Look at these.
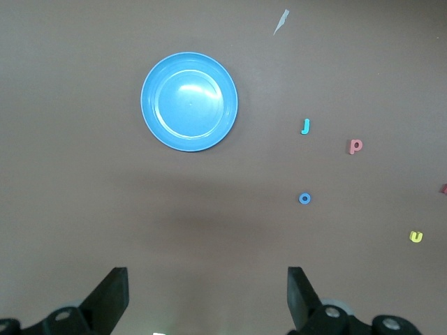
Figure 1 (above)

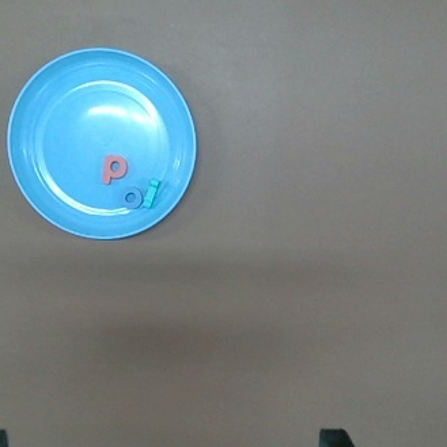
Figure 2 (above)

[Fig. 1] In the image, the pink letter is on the right.
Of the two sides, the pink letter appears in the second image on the left.
